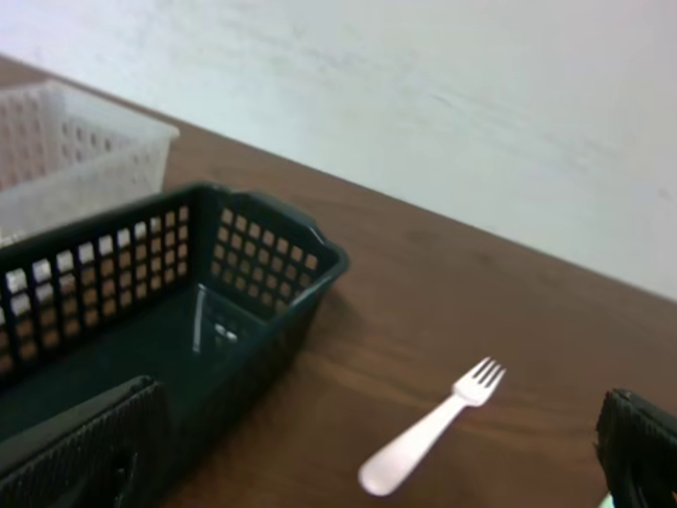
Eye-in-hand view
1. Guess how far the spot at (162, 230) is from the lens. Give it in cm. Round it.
31 centimeters
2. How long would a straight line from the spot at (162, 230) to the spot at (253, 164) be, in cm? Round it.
28 centimeters
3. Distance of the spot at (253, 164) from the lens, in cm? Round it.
58 centimeters
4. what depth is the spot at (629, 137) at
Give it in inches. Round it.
19 inches
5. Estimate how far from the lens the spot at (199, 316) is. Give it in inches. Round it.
13 inches
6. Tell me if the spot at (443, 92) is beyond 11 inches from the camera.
yes
